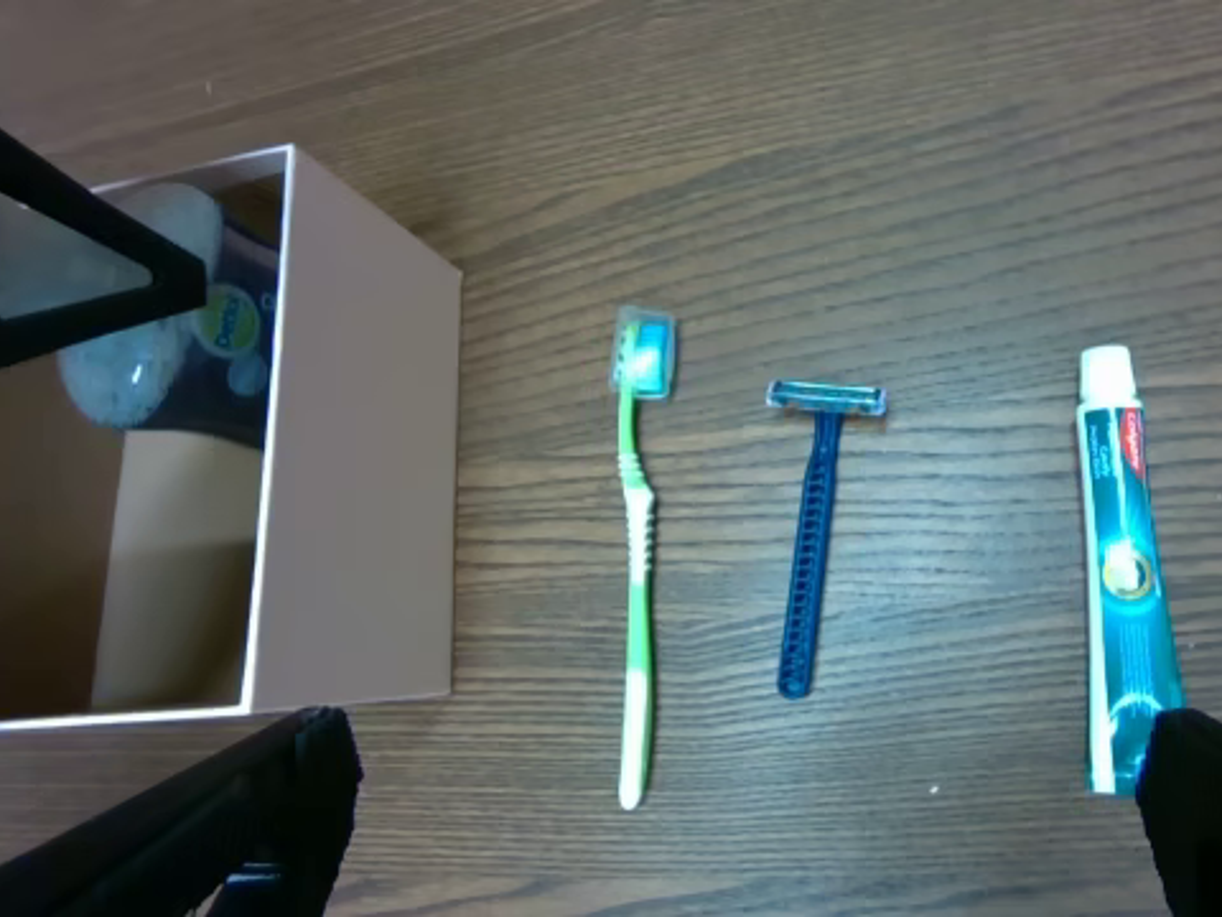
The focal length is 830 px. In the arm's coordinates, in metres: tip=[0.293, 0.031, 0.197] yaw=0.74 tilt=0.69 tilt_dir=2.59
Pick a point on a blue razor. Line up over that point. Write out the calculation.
Blue razor: at (831, 403)
Spot straight below the gripper: (866, 682)
Error right in the picture: about -0.009 m
Error up in the picture: about 0.099 m
Picture right, in the arm's axes = (cos(yaw), sin(yaw)) = (cos(0.74), sin(0.74)) = (0.738, 0.674)
Picture up, in the arm's axes = (-sin(yaw), cos(yaw)) = (-0.674, 0.738)
Move = error right * picture right + error up * picture up = -0.009 * (0.738, 0.674) + 0.099 * (-0.674, 0.738) = (-0.073, 0.067) m
New position = tip + move = (0.293, 0.031) + (-0.073, 0.067) = (0.220, 0.098) m
Distance to move = sqrt((-0.073)^2 + 0.067^2) = 0.099 m
Lined up before moving (within 0.02 m)? 0.099 >= 0.02, so no
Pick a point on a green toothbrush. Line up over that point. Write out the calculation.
Green toothbrush: at (645, 355)
Spot straight below the gripper: (866, 682)
Error right in the picture: about -0.083 m
Error up in the picture: about 0.124 m
Picture right, in the arm's axes = (cos(yaw), sin(yaw)) = (cos(0.74), sin(0.74)) = (0.738, 0.674)
Picture up, in the arm's axes = (-sin(yaw), cos(yaw)) = (-0.674, 0.738)
Move = error right * picture right + error up * picture up = -0.083 * (0.738, 0.674) + 0.124 * (-0.674, 0.738) = (-0.145, 0.036) m
New position = tip + move = (0.293, 0.031) + (-0.145, 0.036) = (0.148, 0.067) m
Distance to move = sqrt((-0.145)^2 + 0.036^2) = 0.149 m
Lined up before moving (within 0.02 m)? 0.149 >= 0.02, so no
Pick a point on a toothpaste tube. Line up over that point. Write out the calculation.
Toothpaste tube: at (1136, 689)
Spot straight below the gripper: (866, 682)
Error right in the picture: about 0.086 m
Error up in the picture: about 0.000 m
Picture right, in the arm's axes = (cos(yaw), sin(yaw)) = (cos(0.74), sin(0.74)) = (0.738, 0.674)
Picture up, in the arm's axes = (-sin(yaw), cos(yaw)) = (-0.674, 0.738)
Move = error right * picture right + error up * picture up = 0.086 * (0.738, 0.674) + 0.000 * (-0.674, 0.738) = (0.063, 0.058) m
New position = tip + move = (0.293, 0.031) + (0.063, 0.058) = (0.356, 0.089) m
Distance to move = sqrt(0.063^2 + 0.058^2) = 0.086 m
Lined up before moving (within 0.02 m)? 0.086 >= 0.02, so no
